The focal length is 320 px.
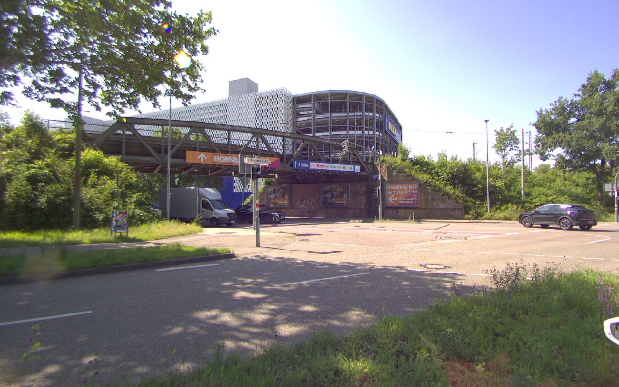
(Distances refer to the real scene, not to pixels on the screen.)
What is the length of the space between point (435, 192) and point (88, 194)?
31.5 metres

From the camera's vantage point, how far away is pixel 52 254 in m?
8.38

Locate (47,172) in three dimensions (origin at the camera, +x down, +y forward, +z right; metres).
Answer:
(-1.27, 17.53, -14.57)

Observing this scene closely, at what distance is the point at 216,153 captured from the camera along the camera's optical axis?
96.2 feet

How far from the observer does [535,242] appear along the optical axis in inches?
505

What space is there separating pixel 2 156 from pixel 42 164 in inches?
79.6

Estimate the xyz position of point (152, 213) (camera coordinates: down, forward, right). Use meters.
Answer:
(1.19, 21.44, -10.80)

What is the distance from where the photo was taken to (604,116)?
159 ft

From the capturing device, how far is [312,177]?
43143mm

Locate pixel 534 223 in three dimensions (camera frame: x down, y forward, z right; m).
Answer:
(1.86, 22.69, 15.88)

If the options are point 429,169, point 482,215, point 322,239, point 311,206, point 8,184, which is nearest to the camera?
point 322,239

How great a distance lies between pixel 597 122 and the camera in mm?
45492

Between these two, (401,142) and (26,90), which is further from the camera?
(401,142)

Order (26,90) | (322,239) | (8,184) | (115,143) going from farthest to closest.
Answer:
(115,143) > (8,184) > (322,239) > (26,90)

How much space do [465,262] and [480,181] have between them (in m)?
32.3

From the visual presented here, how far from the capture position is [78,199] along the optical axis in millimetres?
17328

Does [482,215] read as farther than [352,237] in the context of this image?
Yes

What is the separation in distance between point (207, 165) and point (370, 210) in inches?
765

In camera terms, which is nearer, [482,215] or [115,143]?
[115,143]

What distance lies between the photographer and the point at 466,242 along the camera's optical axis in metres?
12.9

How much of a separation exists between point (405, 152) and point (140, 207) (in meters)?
30.7

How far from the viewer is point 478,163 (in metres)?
42.7

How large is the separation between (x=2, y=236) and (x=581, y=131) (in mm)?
63833
